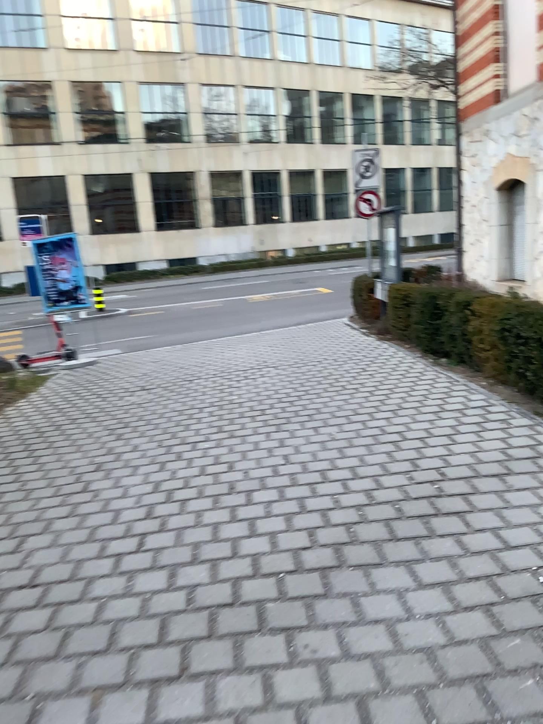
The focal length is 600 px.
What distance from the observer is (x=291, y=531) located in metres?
3.16

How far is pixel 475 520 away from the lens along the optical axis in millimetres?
3094

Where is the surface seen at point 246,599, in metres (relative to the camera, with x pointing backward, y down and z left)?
(-2.59, 1.05, 0.10)

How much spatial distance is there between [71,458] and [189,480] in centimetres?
128

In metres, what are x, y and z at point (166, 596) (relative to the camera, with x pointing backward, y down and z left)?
(-2.66, 1.07, 0.46)

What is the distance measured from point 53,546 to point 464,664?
2.19m

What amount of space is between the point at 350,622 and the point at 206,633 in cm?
57

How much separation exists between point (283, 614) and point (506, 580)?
97 centimetres

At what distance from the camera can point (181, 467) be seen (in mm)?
4305

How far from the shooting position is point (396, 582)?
8.64 feet

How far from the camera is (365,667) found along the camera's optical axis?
2.12m

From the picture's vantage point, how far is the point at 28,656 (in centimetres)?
235

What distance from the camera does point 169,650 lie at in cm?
230

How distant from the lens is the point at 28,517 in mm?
3680

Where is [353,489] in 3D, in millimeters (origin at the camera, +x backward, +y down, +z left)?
(-3617, 812, -500)

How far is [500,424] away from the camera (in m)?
4.55

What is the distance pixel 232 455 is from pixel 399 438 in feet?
4.05
